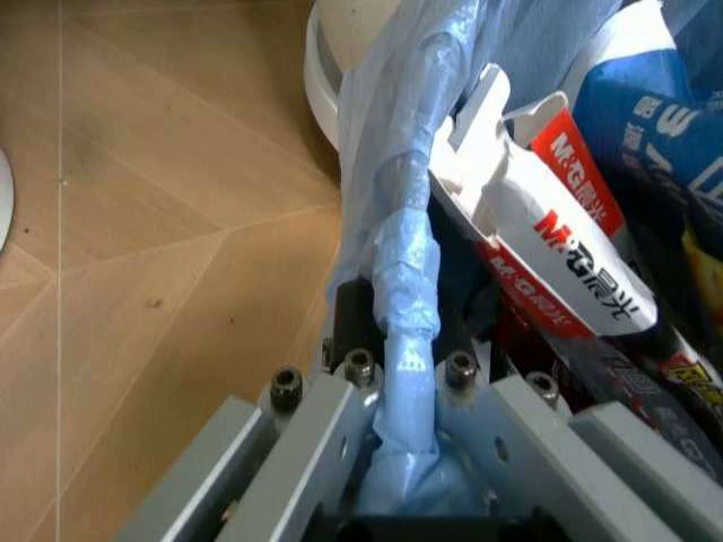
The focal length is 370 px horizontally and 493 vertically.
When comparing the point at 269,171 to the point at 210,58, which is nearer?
the point at 269,171

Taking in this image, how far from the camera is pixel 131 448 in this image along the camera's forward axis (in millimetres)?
377

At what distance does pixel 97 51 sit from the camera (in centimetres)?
59.0

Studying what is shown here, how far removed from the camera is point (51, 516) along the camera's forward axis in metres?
0.34

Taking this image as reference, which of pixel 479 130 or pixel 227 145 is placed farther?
pixel 227 145

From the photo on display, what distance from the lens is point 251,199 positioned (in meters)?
0.53

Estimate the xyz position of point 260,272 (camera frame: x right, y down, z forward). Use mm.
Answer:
(-132, 0, 488)

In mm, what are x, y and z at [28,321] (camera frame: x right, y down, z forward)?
(-373, 41, 408)

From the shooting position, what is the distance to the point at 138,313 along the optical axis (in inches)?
17.12

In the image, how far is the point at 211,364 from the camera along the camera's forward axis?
0.43m

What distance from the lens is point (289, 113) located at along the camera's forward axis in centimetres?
61.7

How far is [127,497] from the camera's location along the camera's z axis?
360 millimetres

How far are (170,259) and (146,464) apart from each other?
0.625 ft

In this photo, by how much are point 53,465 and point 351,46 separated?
1.500 feet

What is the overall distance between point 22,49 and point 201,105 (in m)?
0.28

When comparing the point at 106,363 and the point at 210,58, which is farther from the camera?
the point at 210,58

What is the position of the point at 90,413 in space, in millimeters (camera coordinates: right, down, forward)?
(-285, 112, 384)

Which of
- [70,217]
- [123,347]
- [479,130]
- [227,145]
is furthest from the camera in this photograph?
[227,145]

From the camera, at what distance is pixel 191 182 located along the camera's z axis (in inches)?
20.66

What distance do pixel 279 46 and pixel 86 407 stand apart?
53.8 centimetres

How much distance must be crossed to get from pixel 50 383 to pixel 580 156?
49.9 centimetres

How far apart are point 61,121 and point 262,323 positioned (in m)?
0.38

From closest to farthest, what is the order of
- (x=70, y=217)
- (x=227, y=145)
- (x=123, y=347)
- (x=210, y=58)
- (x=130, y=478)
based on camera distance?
(x=130, y=478), (x=123, y=347), (x=70, y=217), (x=227, y=145), (x=210, y=58)
